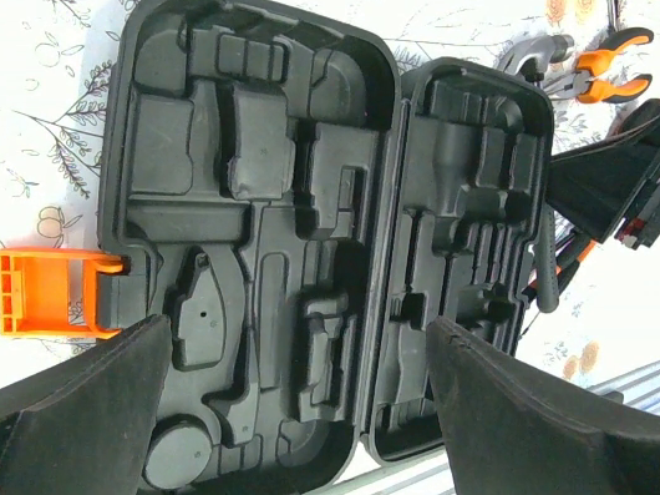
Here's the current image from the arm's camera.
[request] Along the gripper's pointing direction, how far is the fingertip plane from the pliers at (580, 84)?
[reply] 27.5cm
[request] Please report the distance between the fingertips and the orange latch.
[reply] 12.4cm
[request] In the direction the gripper is pointing, how far off is the black tool case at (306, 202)?
[reply] 10.0cm
